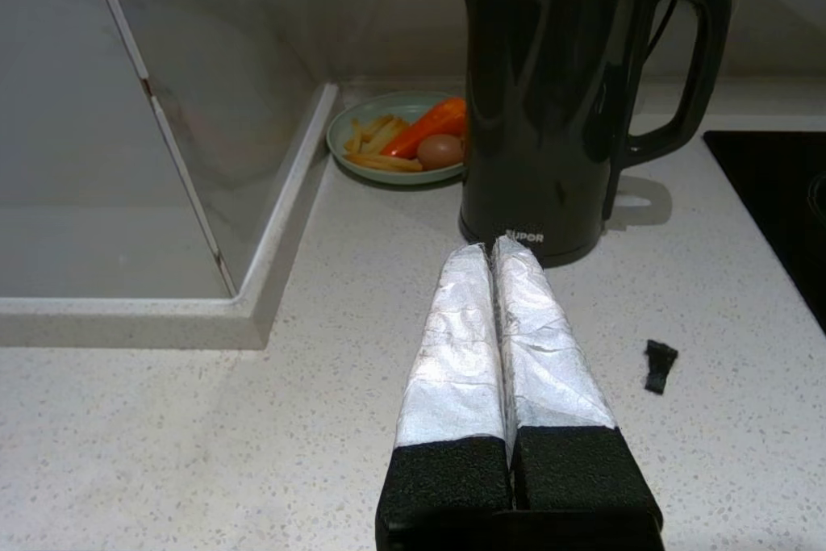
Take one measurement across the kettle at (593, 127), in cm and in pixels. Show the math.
Real size ≈ 18.2 cm
Endpoints: (468, 125), (696, 129)
Size in pixels = √((696 − 468)² + (129 − 125)²) = 228 px
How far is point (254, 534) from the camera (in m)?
0.318
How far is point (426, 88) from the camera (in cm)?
68.8
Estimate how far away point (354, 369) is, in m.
0.406
